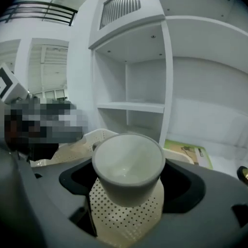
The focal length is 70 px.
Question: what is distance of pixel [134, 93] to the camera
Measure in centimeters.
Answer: ~43 centimeters.

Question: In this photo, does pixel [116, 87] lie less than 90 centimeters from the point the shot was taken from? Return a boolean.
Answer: True

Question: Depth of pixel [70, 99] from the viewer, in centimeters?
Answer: ~117 centimeters.

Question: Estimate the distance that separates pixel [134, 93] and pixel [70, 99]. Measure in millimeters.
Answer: ~1332 millimeters.

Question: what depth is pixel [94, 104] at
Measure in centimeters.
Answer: ~30 centimeters.

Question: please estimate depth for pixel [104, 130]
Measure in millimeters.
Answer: ~326 millimeters.

